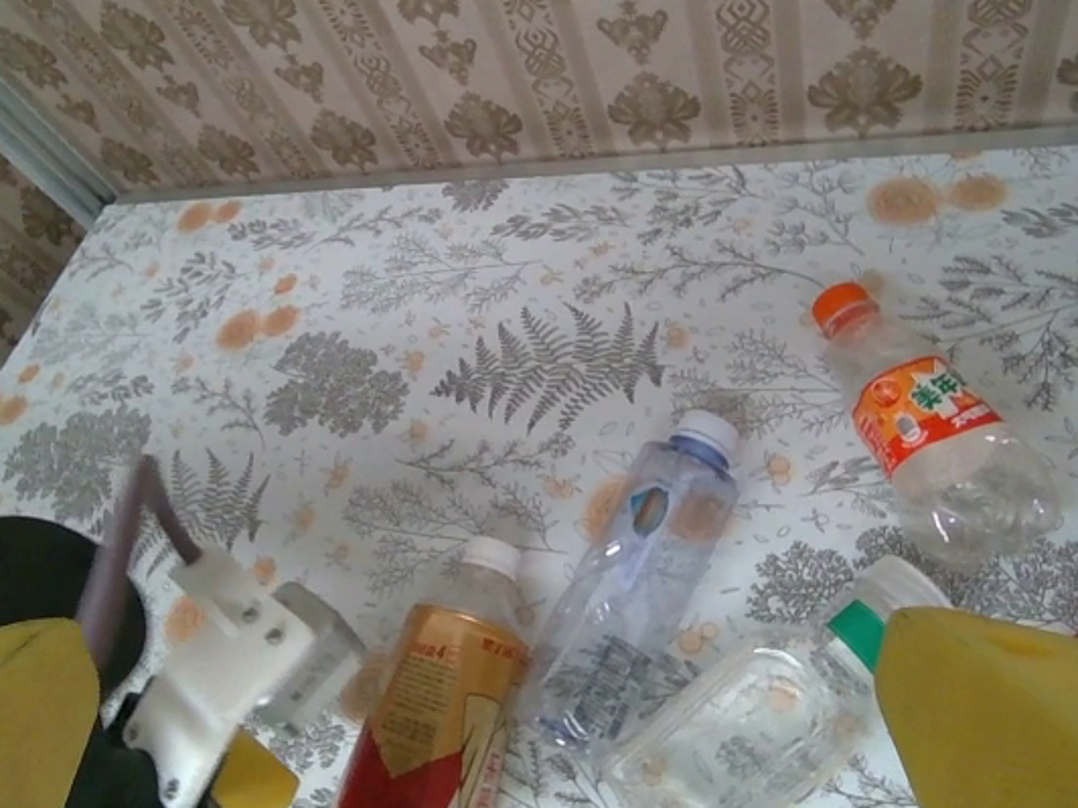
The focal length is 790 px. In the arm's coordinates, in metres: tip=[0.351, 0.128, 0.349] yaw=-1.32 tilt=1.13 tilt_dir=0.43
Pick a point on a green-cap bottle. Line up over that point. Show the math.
Green-cap bottle: pixel (754, 725)
Going straight down, the gripper lands: below the image
Offset right in the image ≈ 0.010 m
Offset up in the image ≈ 0.055 m
Image right, in the arm's axes = (cos(yaw), sin(yaw)) = (cos(-1.32), sin(-1.32)) = (0.248, -0.969)
Image up, in the arm's axes = (-sin(yaw), cos(yaw)) = (0.969, 0.248)
Move = offset right × image right + offset up × image up = 0.010 × (0.248, -0.969) + 0.055 × (0.969, 0.248) = (0.056, 0.004) m
New position = tip + move = (0.351, 0.128) + (0.056, 0.004) = (0.407, 0.132) m
Distance to move = √(0.056² + 0.004²) = 0.056 m
Lined up before the move (within 0.02 m)? 0.056 ≥ 0.02, so no
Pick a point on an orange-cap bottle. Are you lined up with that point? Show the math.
Orange-cap bottle: pixel (927, 430)
Going straight down, the gripper lands: below the image
Offset right in the image ≈ 0.116 m
Offset up in the image ≈ 0.158 m
Image right, in the arm's axes = (cos(yaw), sin(yaw)) = (cos(-1.32), sin(-1.32)) = (0.248, -0.969)
Image up, in the arm's axes = (-sin(yaw), cos(yaw)) = (0.969, 0.248)
Move = offset right × image right + offset up × image up = 0.116 × (0.248, -0.969) + 0.158 × (0.969, 0.248) = (0.182, -0.073) m
New position = tip + move = (0.351, 0.128) + (0.182, -0.073) = (0.533, 0.055) m
Distance to move = √(0.182² + (-0.073)²) = 0.196 m
Lined up (within 0.02 m)? 0.196 ≥ 0.02, so no
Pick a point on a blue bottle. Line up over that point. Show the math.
Blue bottle: pixel (643, 533)
Going straight down, the gripper lands: below the image
Offset right in the image ≈ -0.023 m
Offset up in the image ≈ 0.145 m
Image right, in the arm's axes = (cos(yaw), sin(yaw)) = (cos(-1.32), sin(-1.32)) = (0.248, -0.969)
Image up, in the arm's axes = (-sin(yaw), cos(yaw)) = (0.969, 0.248)
Move = offset right × image right + offset up × image up = -0.023 × (0.248, -0.969) + 0.145 × (0.969, 0.248) = (0.135, 0.058) m
New position = tip + move = (0.351, 0.128) + (0.135, 0.058) = (0.486, 0.186) m
Distance to move = √(0.135² + 0.058²) = 0.147 m
Lined up before the move (within 0.02 m)? 0.147 ≥ 0.02, so no
